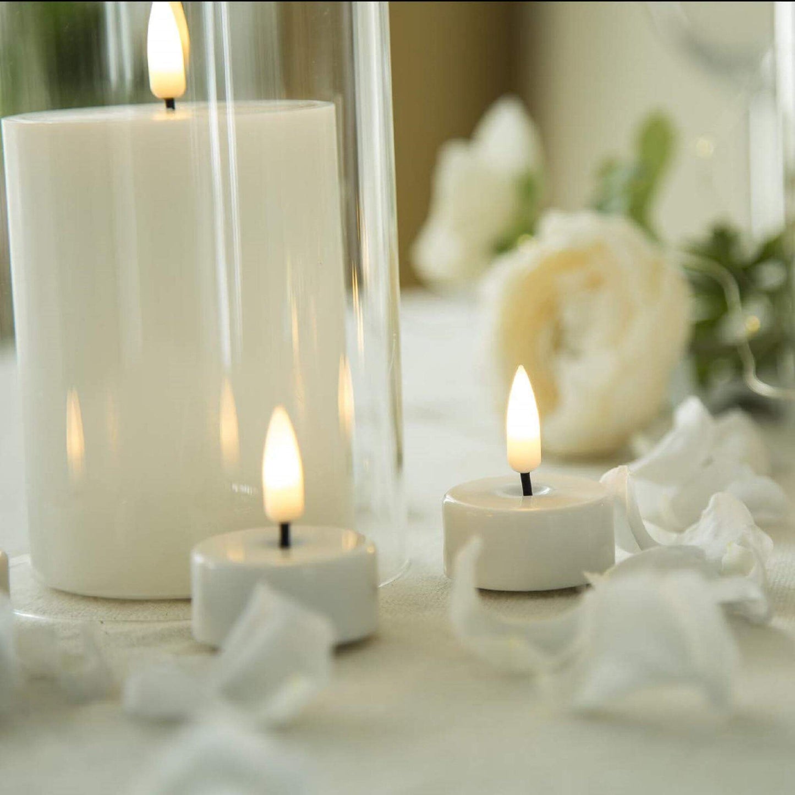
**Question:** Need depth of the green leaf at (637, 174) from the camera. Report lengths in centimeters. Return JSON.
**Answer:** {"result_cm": 66.2}

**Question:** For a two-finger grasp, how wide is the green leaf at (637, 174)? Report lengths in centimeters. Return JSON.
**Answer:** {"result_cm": 2.1}

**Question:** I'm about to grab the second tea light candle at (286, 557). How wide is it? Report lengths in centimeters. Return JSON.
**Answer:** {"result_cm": 3.5}

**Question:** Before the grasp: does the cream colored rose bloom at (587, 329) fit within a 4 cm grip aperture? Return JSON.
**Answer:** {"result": false}

